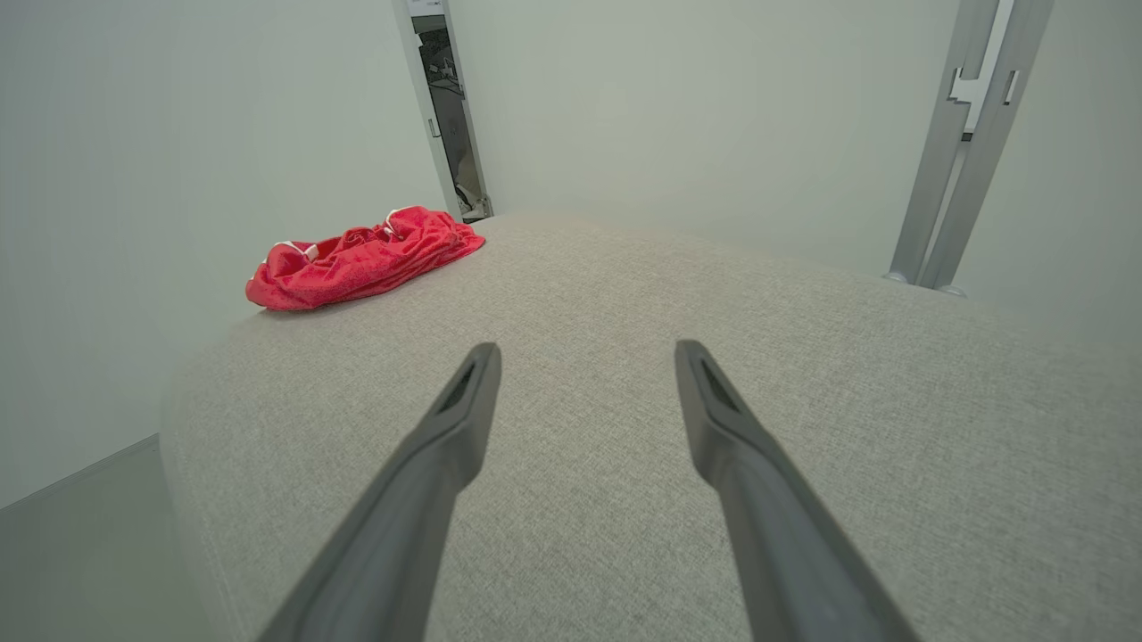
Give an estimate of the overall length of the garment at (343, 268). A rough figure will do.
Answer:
Approximately 0.25 m
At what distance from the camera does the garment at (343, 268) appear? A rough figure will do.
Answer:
Approximately 0.42 m
